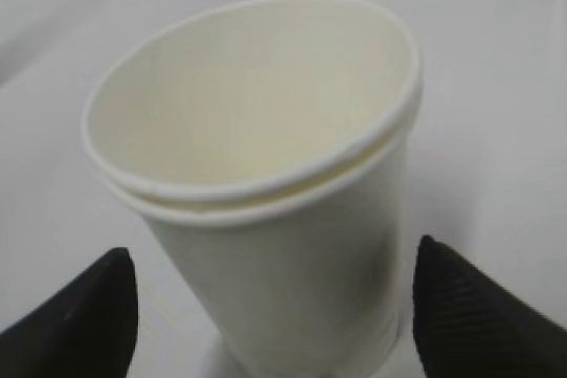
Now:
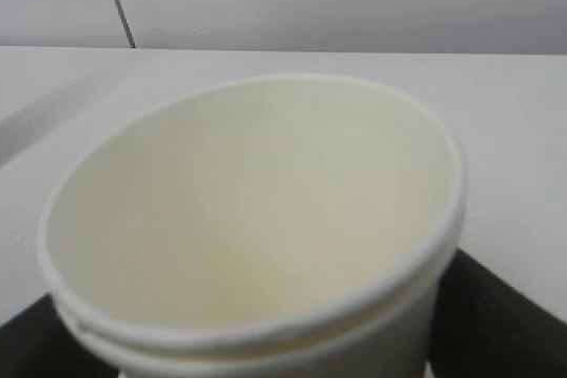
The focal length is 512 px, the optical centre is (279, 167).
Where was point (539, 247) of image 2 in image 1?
[461, 123]
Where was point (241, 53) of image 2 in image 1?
out of view
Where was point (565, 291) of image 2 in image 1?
[480, 151]
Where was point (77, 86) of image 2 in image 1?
[40, 28]
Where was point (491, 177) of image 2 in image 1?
[425, 76]
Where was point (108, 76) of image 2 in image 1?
[70, 17]
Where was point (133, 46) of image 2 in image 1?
out of view
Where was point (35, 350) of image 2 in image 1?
on the gripper
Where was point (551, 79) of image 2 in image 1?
out of view
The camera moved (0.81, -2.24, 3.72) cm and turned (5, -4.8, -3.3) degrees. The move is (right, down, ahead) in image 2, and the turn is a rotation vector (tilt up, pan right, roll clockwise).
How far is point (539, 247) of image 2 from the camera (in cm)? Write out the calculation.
In image 1: (461, 123)
Lens distortion: small
Without the rotation = (461, 123) rotated by (-5, 4.8, 3.3) degrees = (511, 179)
Disparity in y = 179 - 247 = -68 px
Pixels from centre = 179 - 167 = 12 px
Depth = (focal length * move down - pixels from centre * move ahead) / disparity = (512 * (-2.24) - 12 * 3.72) / (-68) = (-1146.88 - 44.64) / (-68) = -1191.52 / (-68) = 17.5 cm
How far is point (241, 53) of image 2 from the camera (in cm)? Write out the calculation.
In image 1: out of view, so can't triangulate
Depth: about 40.8 cm
